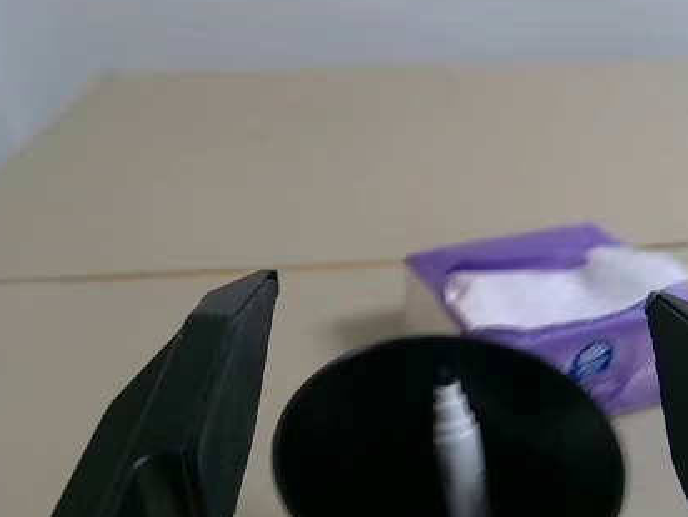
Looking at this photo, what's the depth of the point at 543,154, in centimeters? 58.0cm
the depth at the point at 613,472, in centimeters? 14.9cm
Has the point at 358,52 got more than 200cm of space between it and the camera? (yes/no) No
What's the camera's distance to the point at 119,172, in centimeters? 61.9cm
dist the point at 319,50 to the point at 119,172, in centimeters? 39.8cm
